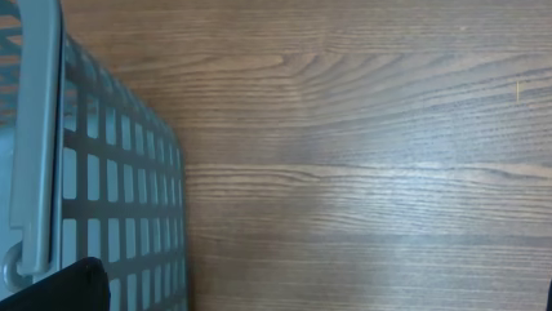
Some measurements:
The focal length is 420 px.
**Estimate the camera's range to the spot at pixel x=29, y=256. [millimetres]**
It's about 170 mm away.

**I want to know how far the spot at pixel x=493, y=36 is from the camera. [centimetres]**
It's 42.8 cm away.

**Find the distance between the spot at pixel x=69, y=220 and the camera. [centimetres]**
22.2 cm, roughly.

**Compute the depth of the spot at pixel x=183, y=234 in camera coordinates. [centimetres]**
The spot at pixel x=183, y=234 sits about 41.9 cm away.

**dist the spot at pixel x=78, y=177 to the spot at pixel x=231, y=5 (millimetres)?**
approx 317 mm

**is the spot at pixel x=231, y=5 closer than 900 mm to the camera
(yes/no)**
Yes

